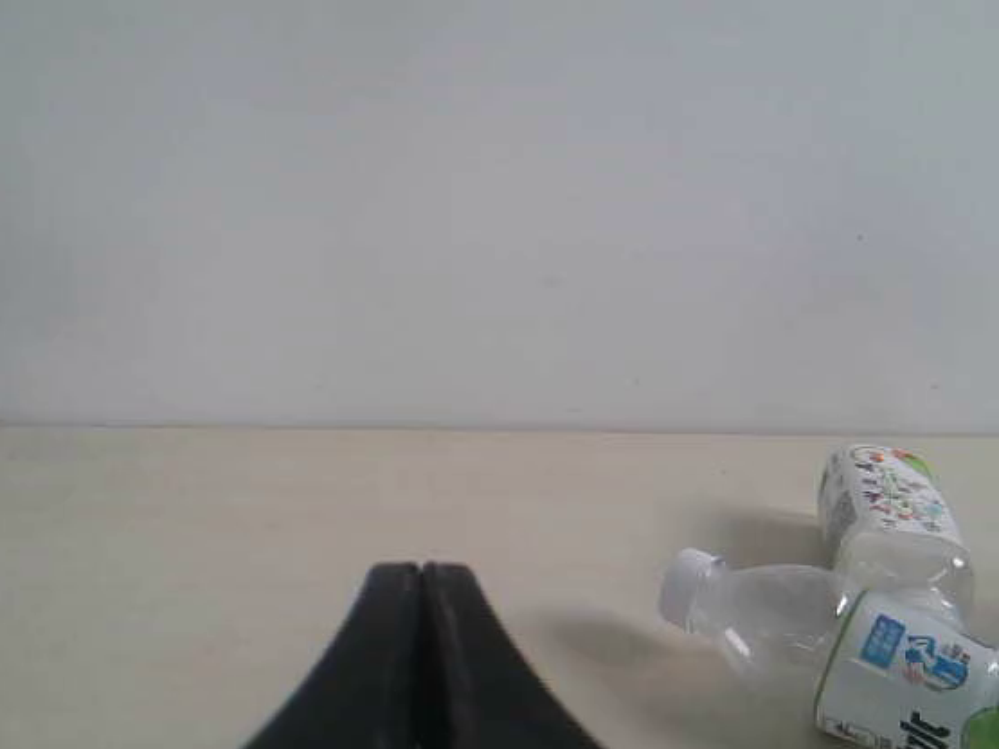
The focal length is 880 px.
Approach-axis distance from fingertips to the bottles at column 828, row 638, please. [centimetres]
22.3
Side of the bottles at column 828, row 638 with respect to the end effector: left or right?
right
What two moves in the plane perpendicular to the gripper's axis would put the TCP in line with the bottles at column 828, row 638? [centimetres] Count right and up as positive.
[17.5, -16.3]
